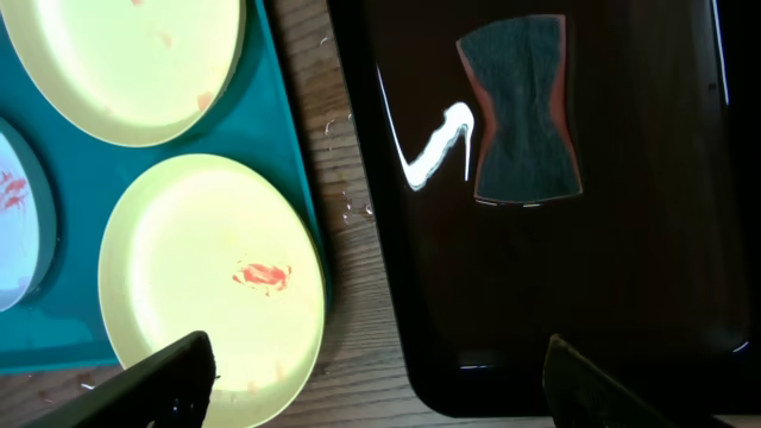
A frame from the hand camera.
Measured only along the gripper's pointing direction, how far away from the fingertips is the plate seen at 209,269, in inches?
6.4 in
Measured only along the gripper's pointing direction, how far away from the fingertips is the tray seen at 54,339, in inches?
7.8 in
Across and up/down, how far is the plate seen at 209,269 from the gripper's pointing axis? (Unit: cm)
left by 12.2 cm and down by 8.2 cm
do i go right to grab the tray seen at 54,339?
no
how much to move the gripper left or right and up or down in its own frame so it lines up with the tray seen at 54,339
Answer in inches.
left by 11.8 in and down by 7.1 in
